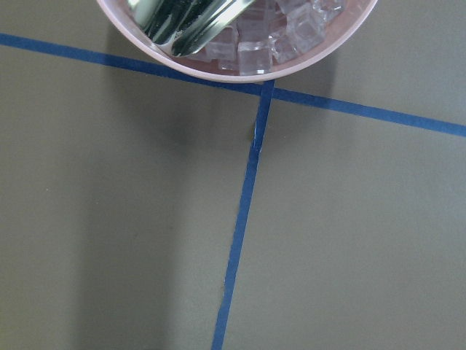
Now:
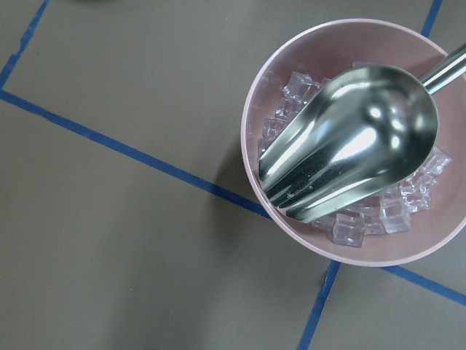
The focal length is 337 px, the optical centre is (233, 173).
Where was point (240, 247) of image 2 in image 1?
[153, 118]
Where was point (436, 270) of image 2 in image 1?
[376, 95]
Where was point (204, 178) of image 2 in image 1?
[93, 49]
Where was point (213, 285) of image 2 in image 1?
[133, 165]
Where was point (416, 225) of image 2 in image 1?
[332, 33]
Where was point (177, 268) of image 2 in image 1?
[89, 157]
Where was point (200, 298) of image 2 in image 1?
[123, 182]
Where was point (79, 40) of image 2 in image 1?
out of view
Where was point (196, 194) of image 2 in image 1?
[89, 70]
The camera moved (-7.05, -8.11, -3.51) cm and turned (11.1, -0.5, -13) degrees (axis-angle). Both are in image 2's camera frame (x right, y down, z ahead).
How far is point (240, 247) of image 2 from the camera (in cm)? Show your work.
Same point in image 1: (153, 118)
Lens distortion: small
Corrected for the turn = (153, 118) rotated by (-11.1, 0.5, 13) degrees = (164, 167)
Parallax in y = 167 − 247 = -80 px
Pixels from centre = 167 − 173 = -6 px
Depth = (focal length × move down − pixels from centre × move ahead) ÷ parallax = (337 × (-8.11) − (-6) × (-3.51)) ÷ (-80) = (-2733.07 − 21.06) ÷ (-80) = -2754.13 ÷ (-80) = 34.4 cm
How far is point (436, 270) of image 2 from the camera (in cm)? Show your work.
Same point in image 1: (376, 95)
Lens distortion: small
Corrected for the turn = (376, 95) rotated by (-11.1, 0.5, 13) degrees = (384, 195)
Parallax in y = 195 − 270 = -75 px
Pixels from centre = 195 − 173 = 22 px
Depth = (focal length × move down − pixels from centre × move ahead) ÷ parallax = (337 × (-8.11) − 22 × (-3.51)) ÷ (-75) = (-2733.07 − (-77.22)) ÷ (-75) = -2655.85 ÷ (-75) = 35.4 cm
